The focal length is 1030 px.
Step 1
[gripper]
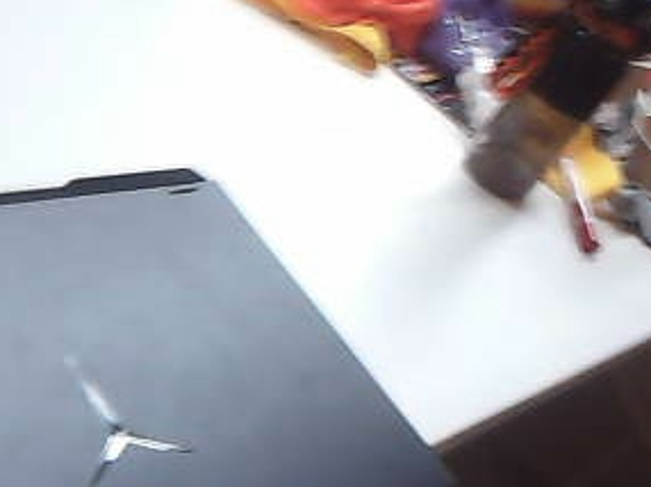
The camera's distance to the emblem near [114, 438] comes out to 18.7 inches.
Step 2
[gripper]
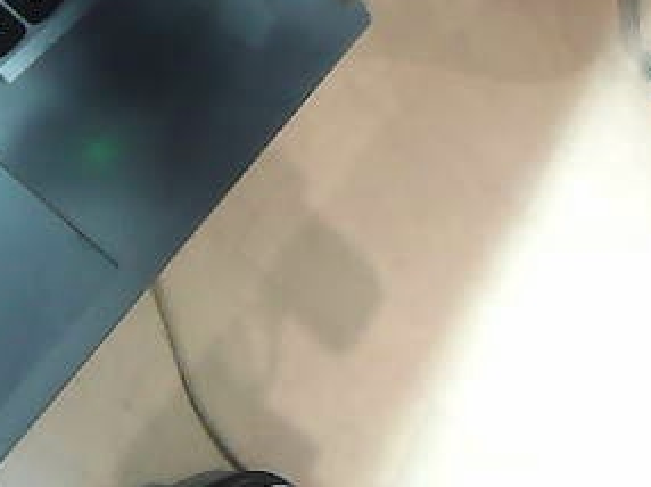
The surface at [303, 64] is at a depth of 16.0 inches.
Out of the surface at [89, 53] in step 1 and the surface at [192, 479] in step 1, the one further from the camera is the surface at [89, 53] in step 1.
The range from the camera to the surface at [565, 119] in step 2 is 59.8 inches.
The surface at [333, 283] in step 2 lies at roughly 50.3 inches from the camera.
